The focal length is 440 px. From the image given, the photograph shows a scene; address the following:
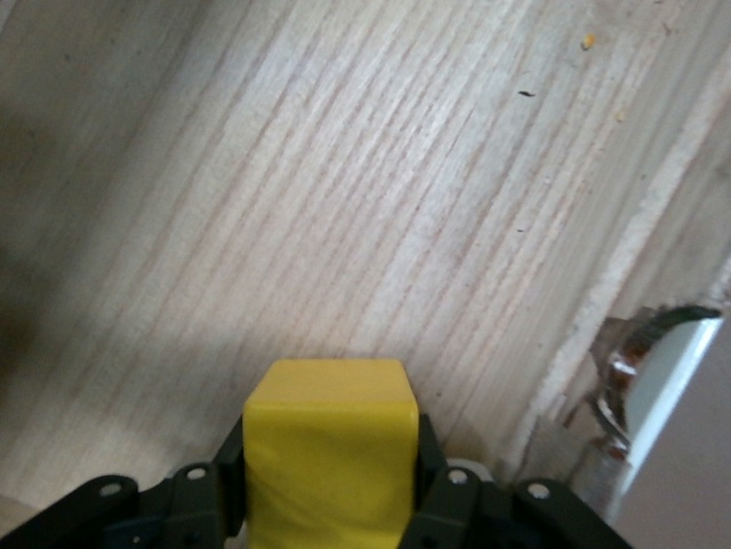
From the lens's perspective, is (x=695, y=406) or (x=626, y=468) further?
(x=695, y=406)

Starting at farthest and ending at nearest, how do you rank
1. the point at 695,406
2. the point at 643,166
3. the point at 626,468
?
1. the point at 695,406
2. the point at 643,166
3. the point at 626,468

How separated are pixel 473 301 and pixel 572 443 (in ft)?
0.206

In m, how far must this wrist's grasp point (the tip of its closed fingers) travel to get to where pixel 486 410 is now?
0.057

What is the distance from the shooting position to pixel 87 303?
0.551ft

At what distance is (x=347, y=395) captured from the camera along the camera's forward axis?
0.436 ft

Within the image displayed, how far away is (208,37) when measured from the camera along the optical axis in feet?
0.541

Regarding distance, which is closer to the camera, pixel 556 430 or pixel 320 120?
pixel 556 430

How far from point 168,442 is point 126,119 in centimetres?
12.5

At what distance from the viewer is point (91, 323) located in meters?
0.168

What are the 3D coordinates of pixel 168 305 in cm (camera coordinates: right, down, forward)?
(-7.7, 1.1, 16.9)

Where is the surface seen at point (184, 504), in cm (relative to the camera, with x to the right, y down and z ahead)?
(-4.3, 5.3, 10.3)

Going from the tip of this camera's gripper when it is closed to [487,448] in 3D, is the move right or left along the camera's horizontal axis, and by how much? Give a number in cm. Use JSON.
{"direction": "right", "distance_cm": 5.5}

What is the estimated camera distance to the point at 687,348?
141mm

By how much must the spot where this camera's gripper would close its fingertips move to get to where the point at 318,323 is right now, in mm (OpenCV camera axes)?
(-9, -42, 9)

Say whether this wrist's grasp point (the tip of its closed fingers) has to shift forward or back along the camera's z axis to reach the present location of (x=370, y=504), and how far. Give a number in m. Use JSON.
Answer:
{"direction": "back", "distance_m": 0.038}

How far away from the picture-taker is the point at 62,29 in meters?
0.163

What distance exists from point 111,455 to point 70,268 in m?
0.074

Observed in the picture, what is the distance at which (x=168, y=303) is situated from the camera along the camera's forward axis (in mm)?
169

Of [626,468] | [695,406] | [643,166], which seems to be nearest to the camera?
[626,468]

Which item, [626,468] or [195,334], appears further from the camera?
[195,334]

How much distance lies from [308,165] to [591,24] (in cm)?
12.4

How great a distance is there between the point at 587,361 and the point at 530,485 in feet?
0.158

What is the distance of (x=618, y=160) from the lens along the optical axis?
16.5 cm

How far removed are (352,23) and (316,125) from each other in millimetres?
41

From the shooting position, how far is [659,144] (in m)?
0.150

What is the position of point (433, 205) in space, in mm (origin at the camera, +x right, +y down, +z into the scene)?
(25, -28, 172)
